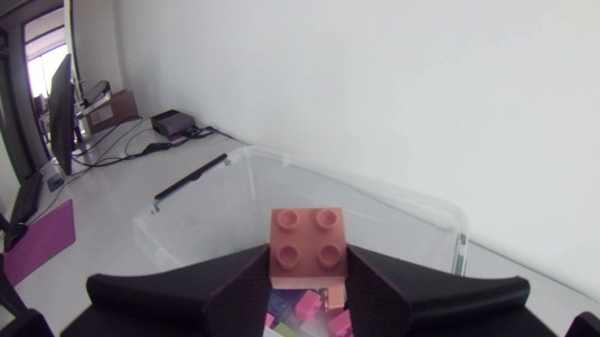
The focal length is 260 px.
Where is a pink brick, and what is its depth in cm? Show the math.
Position in the image: (308, 245)
Opposite edges: (306, 208), (309, 288)
Span in the image = √((309 - 306)² + (288 - 208)²) = 80 px
True span ≈ 3.5 cm
Distance from the camera = focal length · true span / span in the image = 260 · 3.5 / 80 = 11.4 cm
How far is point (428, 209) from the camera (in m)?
0.23
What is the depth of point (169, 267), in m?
0.17
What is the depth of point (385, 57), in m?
0.39
